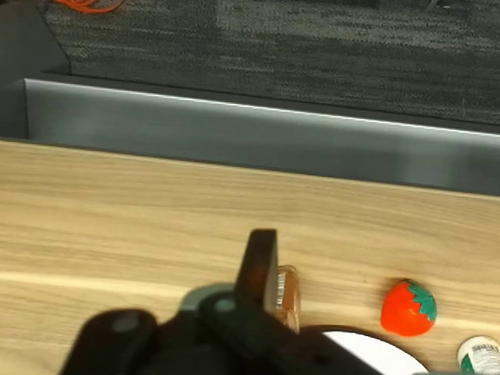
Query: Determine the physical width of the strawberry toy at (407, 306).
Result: 4.6 cm
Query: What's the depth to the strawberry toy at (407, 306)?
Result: 46.6 cm
